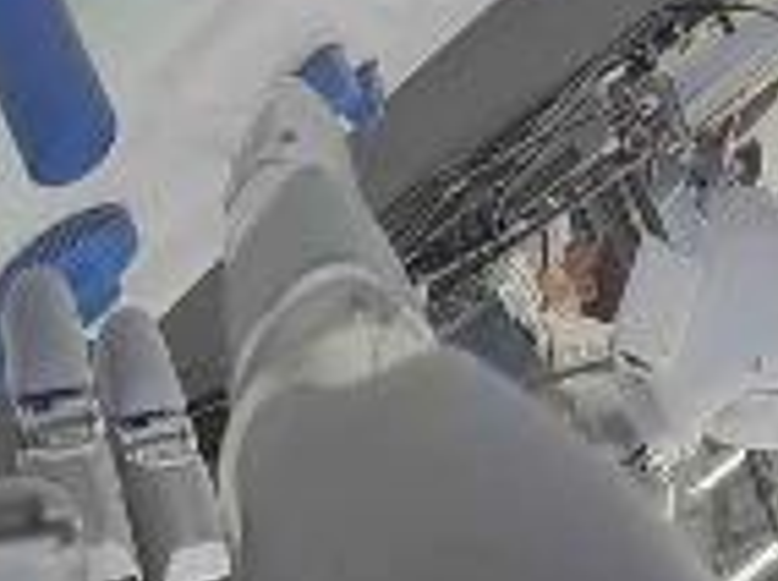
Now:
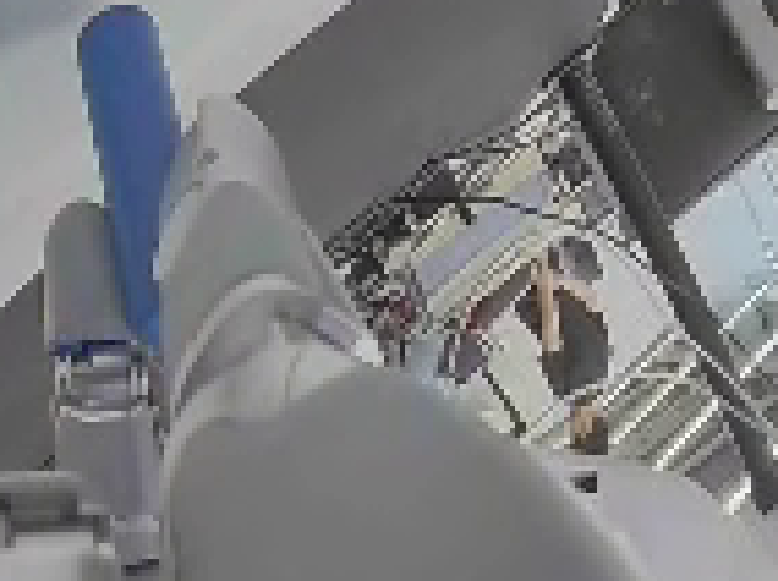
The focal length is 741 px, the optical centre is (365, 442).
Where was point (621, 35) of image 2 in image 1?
out of view
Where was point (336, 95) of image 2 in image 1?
out of view
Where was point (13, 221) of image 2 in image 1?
out of view
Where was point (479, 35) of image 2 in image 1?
out of view
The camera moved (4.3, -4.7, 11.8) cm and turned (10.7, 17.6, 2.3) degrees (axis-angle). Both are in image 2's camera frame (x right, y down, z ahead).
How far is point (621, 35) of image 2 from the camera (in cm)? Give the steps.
Same point in image 1: out of view, so can't triangulate
Depth by eye ≈ 112.0 cm
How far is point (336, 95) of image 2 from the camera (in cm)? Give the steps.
Same point in image 1: out of view, so can't triangulate
Depth by eye ≈ 28.9 cm
